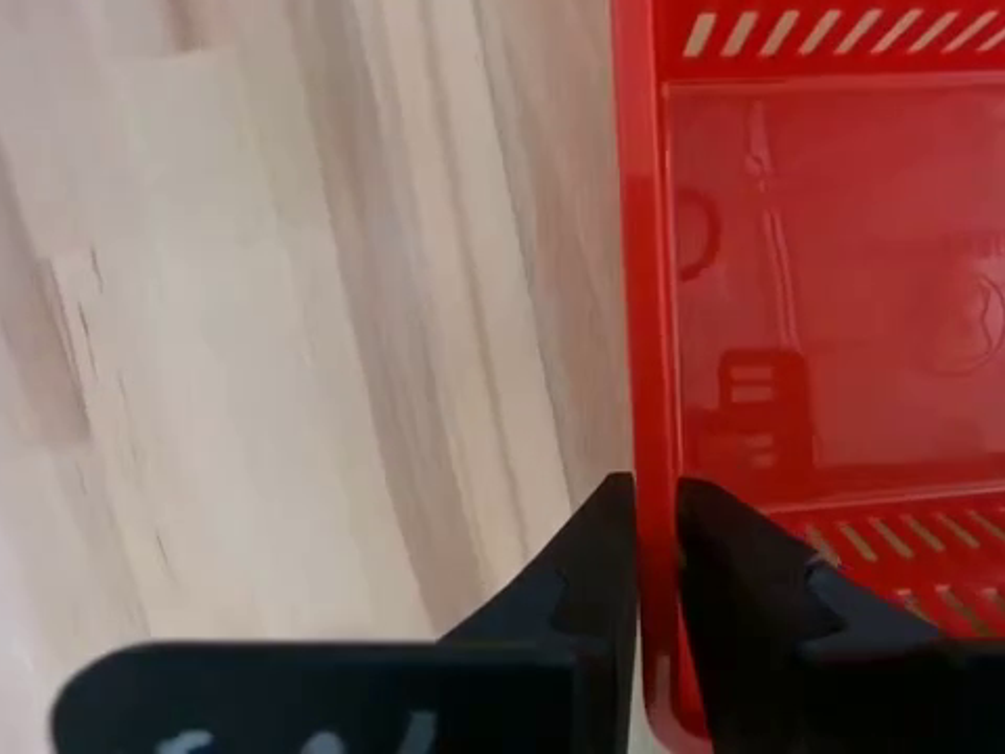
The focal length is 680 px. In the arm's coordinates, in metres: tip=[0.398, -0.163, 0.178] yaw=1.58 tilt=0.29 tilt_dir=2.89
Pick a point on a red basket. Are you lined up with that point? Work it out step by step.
Red basket: at (945, 181)
Where the gripper would land: (589, 390)
Offset right in the image ≈ 0.121 m
Offset up in the image ≈ 0.078 m
Image right, in the arm's axes = (cos(yaw), sin(yaw)) = (cos(1.58), sin(1.58)) = (-0.009, 1.000)
Image up, in the arm's axes = (-sin(yaw), cos(yaw)) = (-1.000, -0.009)
Move = offset right × image right + offset up × image up = 0.121 × (-0.009, 1.000) + 0.078 × (-1.000, -0.009) = (-0.079, 0.120) m
New position = tip + move = (0.398, -0.163) + (-0.079, 0.120) = (0.319, -0.043) m
Length of the move = √((-0.079)² + 0.120²) = 0.144 m
Lined up (within 0.02 m)? 0.144 ≥ 0.02, so no
